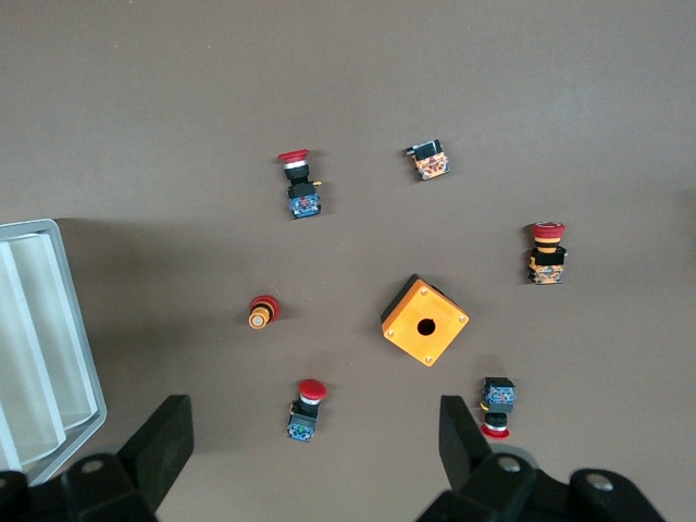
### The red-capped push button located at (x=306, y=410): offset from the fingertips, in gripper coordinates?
left by 51 millimetres, then down by 168 millimetres, then forward by 391 millimetres

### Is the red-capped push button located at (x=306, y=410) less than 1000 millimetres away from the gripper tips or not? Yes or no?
yes

